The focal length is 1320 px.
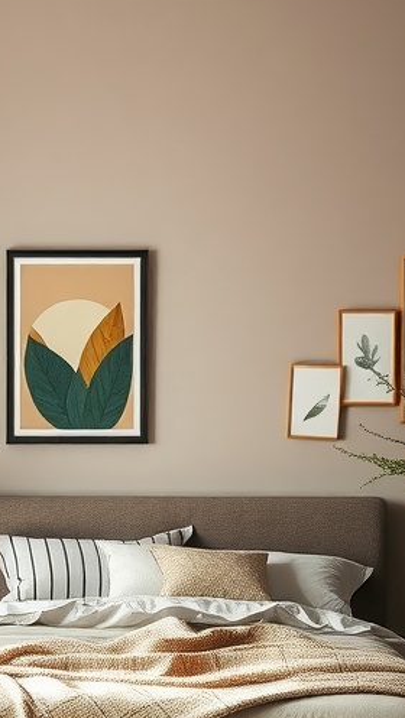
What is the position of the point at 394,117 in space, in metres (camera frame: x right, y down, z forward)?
(0.74, -0.94, 5.24)

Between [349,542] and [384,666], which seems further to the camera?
[349,542]

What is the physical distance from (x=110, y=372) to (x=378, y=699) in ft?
7.20

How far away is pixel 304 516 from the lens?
5.01 meters

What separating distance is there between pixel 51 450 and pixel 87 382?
0.99ft

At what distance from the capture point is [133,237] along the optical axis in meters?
5.18

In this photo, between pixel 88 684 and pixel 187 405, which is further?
pixel 187 405

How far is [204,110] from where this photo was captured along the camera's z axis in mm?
5214

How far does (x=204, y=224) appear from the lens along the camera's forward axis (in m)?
5.19

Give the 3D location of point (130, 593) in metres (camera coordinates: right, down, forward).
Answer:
(-0.25, 0.81, 4.53)

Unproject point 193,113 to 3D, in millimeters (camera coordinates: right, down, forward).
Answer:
(-39, -959, 5215)

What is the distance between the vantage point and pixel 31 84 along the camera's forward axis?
17.0ft

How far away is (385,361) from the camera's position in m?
5.20

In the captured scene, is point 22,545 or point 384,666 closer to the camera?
point 384,666

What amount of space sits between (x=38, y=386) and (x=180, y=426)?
0.58 metres

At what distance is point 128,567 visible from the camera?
15.2 ft

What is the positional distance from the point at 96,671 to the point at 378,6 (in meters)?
2.99

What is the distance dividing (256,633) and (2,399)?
167 centimetres

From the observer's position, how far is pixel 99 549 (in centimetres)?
477

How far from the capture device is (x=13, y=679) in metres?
3.33

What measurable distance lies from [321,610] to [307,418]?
0.93 metres
